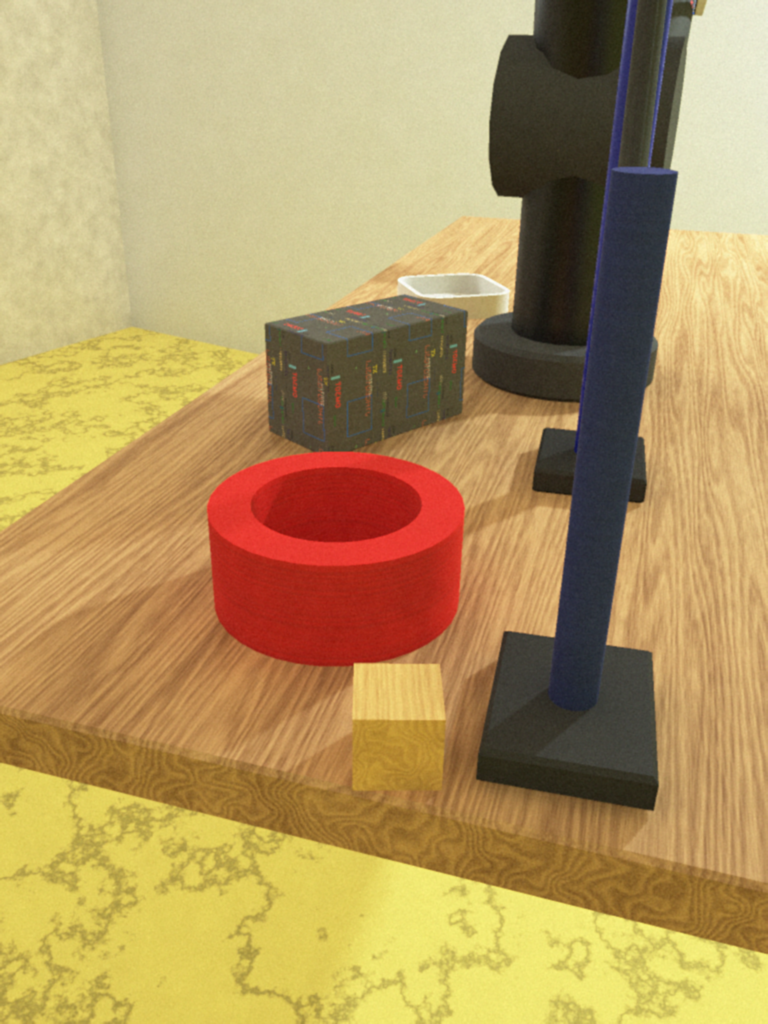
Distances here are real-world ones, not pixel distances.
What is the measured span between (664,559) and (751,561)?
4.4 cm

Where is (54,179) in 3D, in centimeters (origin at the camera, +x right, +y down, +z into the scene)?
(-131.8, -133.0, 363.1)

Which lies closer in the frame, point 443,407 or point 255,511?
point 255,511

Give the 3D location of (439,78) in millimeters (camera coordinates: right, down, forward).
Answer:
(181, -1412, 2955)

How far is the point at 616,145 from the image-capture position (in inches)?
18.21

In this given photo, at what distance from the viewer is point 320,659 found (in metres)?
0.372

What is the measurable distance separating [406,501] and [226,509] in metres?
0.085

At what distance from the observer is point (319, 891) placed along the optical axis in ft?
4.511

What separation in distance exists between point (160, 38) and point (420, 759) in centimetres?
381.1

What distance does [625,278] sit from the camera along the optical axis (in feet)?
0.848

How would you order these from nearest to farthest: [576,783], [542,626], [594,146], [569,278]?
[576,783] < [542,626] < [594,146] < [569,278]

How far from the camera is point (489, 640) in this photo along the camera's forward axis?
0.392 metres

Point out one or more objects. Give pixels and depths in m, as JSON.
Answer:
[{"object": "box", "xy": [364, 371], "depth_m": 0.561}]

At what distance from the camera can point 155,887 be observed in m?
1.376

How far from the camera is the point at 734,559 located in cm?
46.0

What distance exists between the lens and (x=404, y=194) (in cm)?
317.9

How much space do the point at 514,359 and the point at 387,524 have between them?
0.883ft

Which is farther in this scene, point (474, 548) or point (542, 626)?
point (474, 548)
